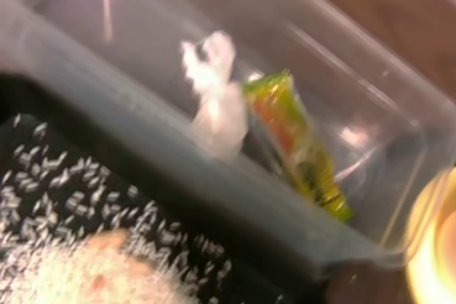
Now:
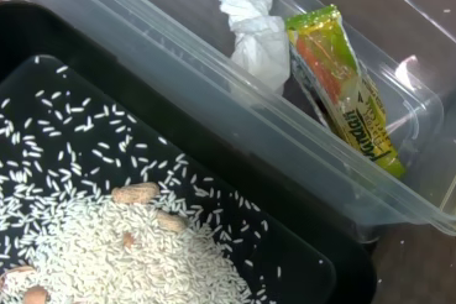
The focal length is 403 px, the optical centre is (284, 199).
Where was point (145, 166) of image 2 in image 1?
[117, 213]
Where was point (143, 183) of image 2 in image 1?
[115, 229]
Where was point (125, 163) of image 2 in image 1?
[98, 211]
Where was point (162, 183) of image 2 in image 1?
[133, 229]
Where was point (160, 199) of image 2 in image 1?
[130, 244]
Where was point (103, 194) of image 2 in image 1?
[76, 240]
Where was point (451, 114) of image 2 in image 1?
[390, 163]
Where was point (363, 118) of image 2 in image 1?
[314, 168]
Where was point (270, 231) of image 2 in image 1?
[232, 271]
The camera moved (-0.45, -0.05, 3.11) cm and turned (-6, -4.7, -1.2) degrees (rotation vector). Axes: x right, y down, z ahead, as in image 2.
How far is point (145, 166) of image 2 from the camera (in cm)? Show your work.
Same point in image 1: (117, 213)
Lens distortion: small
With the camera's turn undone = (117, 213) rotated by (6, 4.7, 1.2) degrees = (154, 168)
Parallax in x = 154 - 145 = 9 px, too small to triangulate
Estimated depth ~ 25.4 cm
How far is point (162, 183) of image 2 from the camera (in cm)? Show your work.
Same point in image 1: (133, 229)
Lens distortion: small
With the camera's turn undone = (133, 229) rotated by (6, 4.7, 1.2) degrees = (170, 184)
Parallax in x = 170 - 162 = 8 px, too small to triangulate
Estimated depth ~ 25.5 cm
